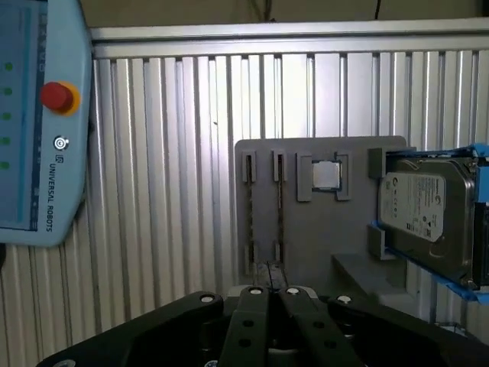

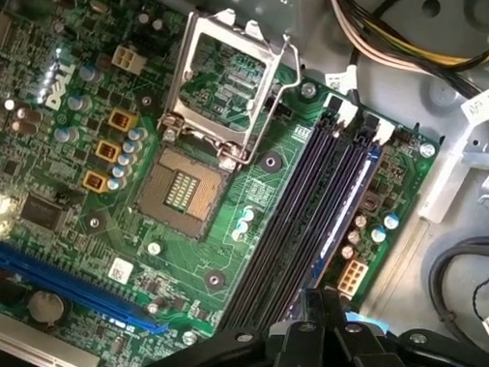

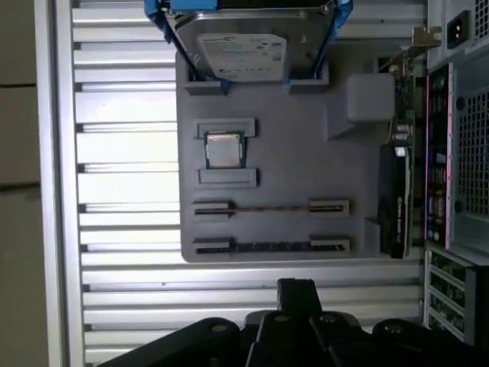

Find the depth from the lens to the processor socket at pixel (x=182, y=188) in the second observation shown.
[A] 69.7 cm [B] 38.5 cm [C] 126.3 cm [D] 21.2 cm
[D]
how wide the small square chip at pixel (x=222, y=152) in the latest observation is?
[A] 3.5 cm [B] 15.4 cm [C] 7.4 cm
[A]
